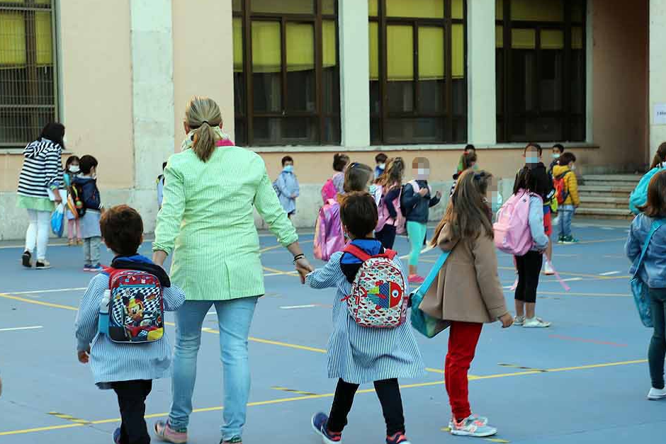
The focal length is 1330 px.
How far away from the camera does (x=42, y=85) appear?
2553 centimetres

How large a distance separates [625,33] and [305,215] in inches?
386

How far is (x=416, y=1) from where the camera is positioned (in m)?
29.3

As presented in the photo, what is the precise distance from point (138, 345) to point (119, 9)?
20.1m

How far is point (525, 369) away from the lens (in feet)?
33.3

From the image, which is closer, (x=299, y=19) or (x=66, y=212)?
(x=66, y=212)

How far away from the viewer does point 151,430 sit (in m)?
7.98

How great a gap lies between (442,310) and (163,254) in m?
1.70

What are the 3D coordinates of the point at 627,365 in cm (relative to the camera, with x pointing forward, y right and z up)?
(1026, 229, -112)

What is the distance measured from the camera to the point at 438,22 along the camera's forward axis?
29637 millimetres

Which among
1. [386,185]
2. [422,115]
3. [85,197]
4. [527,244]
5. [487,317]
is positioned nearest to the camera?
[487,317]

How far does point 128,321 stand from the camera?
6604mm

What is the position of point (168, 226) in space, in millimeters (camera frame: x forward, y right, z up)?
(7252, -891, -27)

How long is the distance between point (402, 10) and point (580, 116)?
558cm

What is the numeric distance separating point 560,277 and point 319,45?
485 inches

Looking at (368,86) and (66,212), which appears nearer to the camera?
(66,212)

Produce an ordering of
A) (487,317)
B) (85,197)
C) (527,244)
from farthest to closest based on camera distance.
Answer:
(85,197), (527,244), (487,317)

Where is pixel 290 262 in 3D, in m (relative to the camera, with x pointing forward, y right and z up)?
(19.94, -0.64, -0.60)

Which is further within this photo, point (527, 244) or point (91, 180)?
point (91, 180)

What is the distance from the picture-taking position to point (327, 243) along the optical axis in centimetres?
1360

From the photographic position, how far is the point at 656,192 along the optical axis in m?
9.04

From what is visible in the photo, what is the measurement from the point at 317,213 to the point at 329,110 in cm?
227

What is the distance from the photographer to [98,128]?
2596cm
